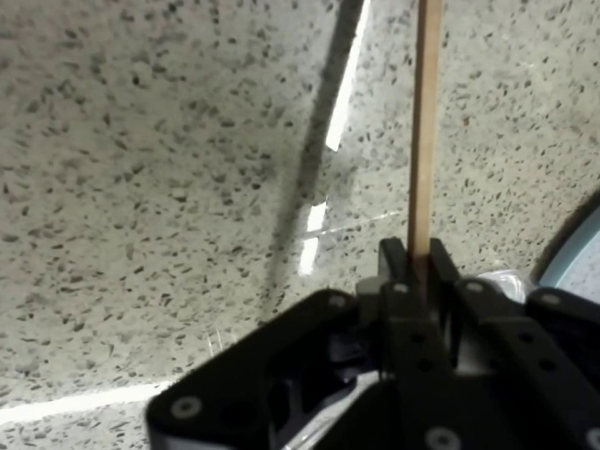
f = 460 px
**What is the true 3D distance from the point at (120,357) to the point at (352,51)?**
Around 14.6 centimeters, point to point.

**Can you tell me whether the point at (117,99) or the point at (59,322) is closer to the camera?**
Should be the point at (117,99).

**Give me the depth of the point at (558,366).**
8.5 centimeters from the camera.

**How much extra depth does the point at (120,357) have over the point at (352,51)?**
That's about 2.6 centimeters.

